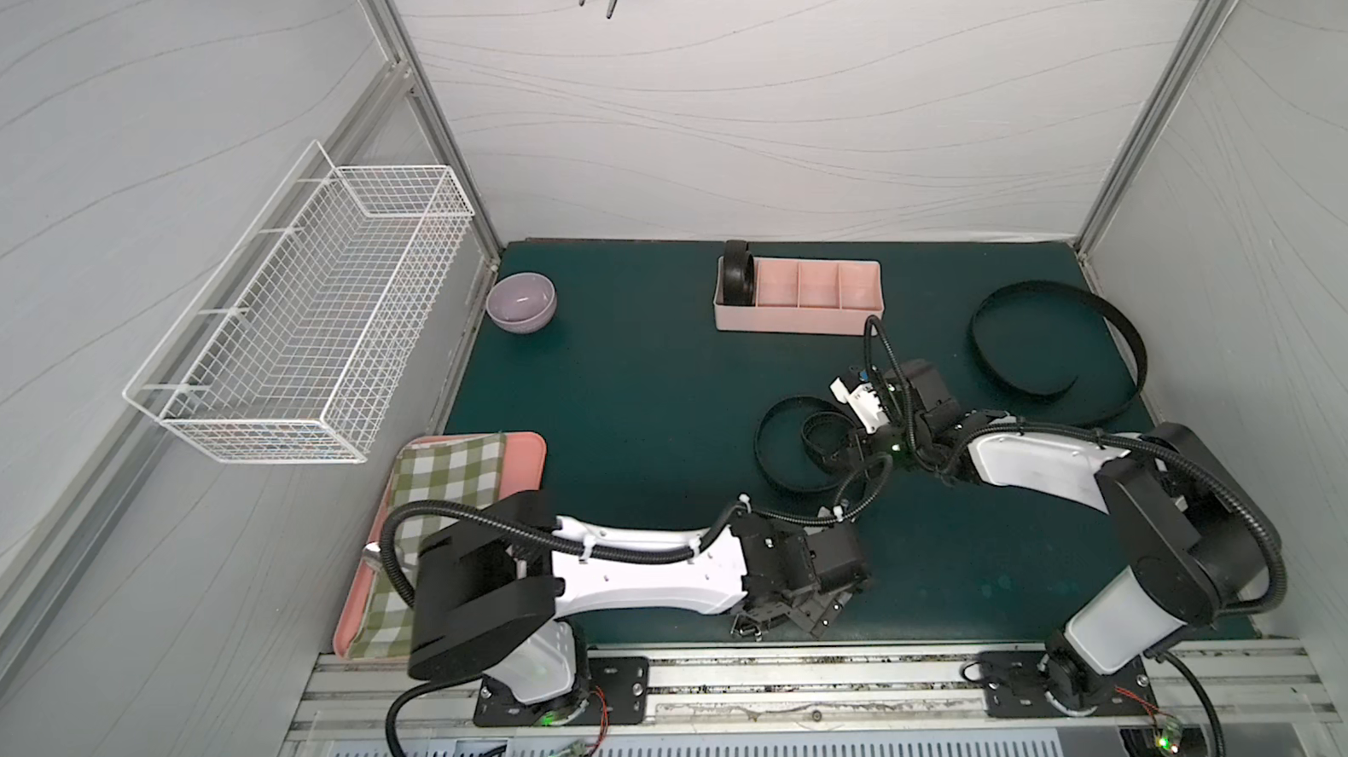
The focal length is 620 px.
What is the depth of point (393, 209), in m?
0.82
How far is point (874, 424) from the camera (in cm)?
83.2
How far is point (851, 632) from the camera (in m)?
0.80
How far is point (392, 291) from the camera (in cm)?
64.5
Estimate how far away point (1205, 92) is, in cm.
95.0
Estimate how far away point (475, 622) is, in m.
0.42
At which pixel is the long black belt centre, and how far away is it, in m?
(738, 273), 1.029 m
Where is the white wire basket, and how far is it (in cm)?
(305, 336), 70.1 cm
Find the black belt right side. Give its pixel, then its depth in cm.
(1133, 338), 107.8 cm
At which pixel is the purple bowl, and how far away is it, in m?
(520, 303), 1.099 m
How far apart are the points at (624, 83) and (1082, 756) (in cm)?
109.3
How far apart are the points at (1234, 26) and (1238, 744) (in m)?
0.94
